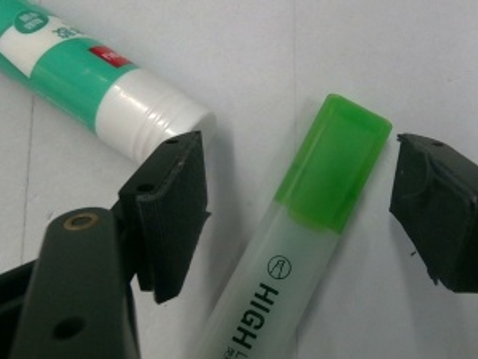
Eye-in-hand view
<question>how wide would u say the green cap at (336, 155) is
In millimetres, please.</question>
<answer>22 mm.</answer>
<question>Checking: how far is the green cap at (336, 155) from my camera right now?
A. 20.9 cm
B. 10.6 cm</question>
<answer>B</answer>
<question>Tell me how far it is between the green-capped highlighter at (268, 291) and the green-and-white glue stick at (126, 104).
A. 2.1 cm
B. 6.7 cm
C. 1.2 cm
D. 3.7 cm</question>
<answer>B</answer>
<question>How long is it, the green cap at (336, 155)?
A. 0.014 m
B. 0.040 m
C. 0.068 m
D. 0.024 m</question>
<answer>B</answer>
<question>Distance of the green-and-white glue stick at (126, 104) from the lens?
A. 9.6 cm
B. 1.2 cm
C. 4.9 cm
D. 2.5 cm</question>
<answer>A</answer>
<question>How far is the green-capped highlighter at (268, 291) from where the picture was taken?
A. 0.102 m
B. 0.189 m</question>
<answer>A</answer>
